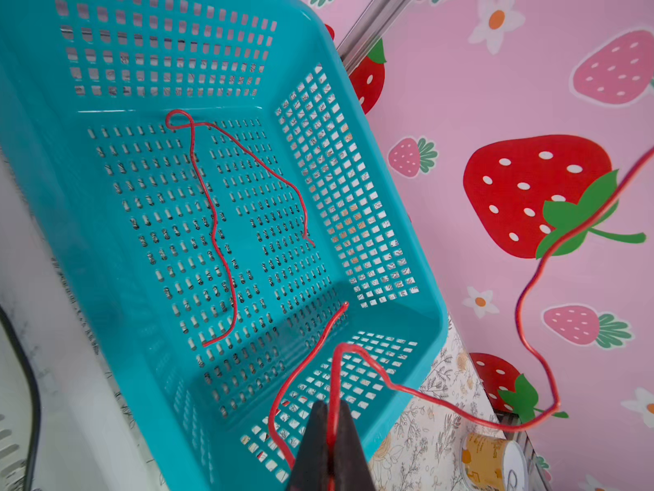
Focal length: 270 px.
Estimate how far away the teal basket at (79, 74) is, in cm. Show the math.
Physical span ≈ 25.6 cm
Edge pixels: (63, 269), (366, 122)
Span in the image = √((366 − 63)² + (269 − 122)²) = 337 px
Depth = focal length × physical span ÷ span in the image = 270 × 25.6 ÷ 337 = 20.5 cm
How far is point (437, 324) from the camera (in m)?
0.280
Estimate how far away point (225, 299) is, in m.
0.252
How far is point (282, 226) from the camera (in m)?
0.309
